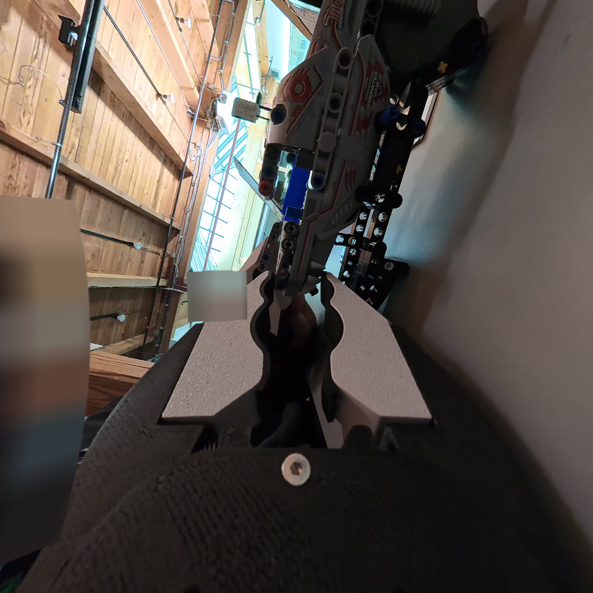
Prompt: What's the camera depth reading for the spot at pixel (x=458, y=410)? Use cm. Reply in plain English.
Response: That's 6.5 cm.

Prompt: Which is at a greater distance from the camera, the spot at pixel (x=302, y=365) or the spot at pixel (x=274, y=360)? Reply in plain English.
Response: I think the spot at pixel (x=302, y=365).

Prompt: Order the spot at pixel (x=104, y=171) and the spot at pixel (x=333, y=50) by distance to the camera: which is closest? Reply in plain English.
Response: Should be the spot at pixel (x=333, y=50).

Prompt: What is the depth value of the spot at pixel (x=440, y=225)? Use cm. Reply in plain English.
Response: Maybe 12.1 cm.

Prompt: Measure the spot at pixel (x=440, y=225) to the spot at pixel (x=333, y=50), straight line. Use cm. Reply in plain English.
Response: Looks like 8.8 cm.

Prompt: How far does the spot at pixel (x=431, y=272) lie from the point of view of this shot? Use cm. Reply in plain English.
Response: Its depth is about 11.9 cm.

